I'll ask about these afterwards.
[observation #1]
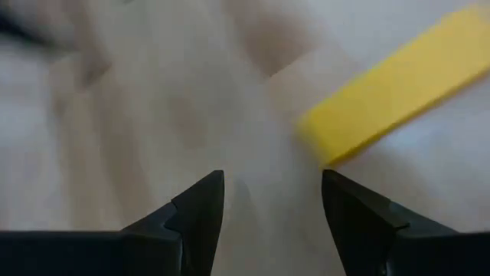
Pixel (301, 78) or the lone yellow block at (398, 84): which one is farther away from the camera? pixel (301, 78)
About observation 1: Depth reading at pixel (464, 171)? 9.6 centimeters
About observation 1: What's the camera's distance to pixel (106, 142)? 18.7 centimeters
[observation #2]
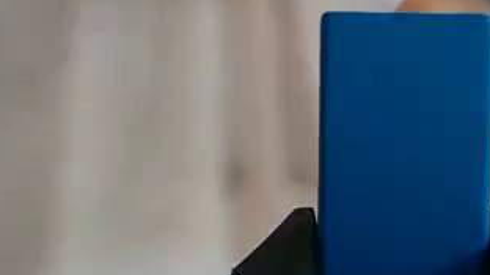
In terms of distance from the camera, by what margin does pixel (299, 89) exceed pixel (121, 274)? 11.8 centimeters
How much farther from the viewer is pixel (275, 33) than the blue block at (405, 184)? 30.5 centimeters
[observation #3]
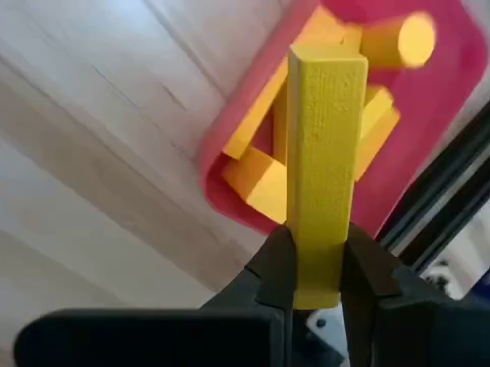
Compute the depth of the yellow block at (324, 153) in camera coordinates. 7.4 centimeters
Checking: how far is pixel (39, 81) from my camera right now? 19.5 centimeters
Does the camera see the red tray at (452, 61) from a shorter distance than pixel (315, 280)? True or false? false
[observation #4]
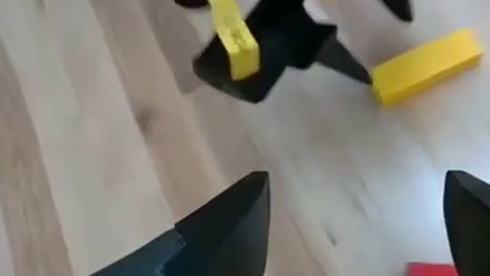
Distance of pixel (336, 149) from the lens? 31.1 centimeters
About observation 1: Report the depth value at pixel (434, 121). 10.3 centimeters
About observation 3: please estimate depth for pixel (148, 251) 24.4 centimeters
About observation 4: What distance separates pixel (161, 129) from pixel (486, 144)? 24.4 centimeters
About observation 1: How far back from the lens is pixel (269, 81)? 13.8 centimeters
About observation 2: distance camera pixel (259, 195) 31.3 centimeters
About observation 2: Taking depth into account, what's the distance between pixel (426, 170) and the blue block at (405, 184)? 0.4 centimeters
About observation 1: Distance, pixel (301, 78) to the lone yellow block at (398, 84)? 4.5 centimeters
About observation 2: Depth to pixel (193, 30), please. 35.2 centimeters
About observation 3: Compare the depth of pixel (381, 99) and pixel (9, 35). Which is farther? pixel (381, 99)
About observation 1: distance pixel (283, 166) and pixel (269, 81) 4.7 centimeters
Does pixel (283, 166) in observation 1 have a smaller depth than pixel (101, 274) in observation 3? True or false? true
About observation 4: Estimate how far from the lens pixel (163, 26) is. 40.6 centimeters
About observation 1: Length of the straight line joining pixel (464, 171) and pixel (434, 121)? 2.2 centimeters
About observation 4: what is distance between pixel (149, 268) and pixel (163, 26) 36.4 centimeters
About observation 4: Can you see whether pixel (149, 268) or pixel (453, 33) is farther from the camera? pixel (453, 33)
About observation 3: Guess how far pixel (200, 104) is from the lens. 22.7 centimeters
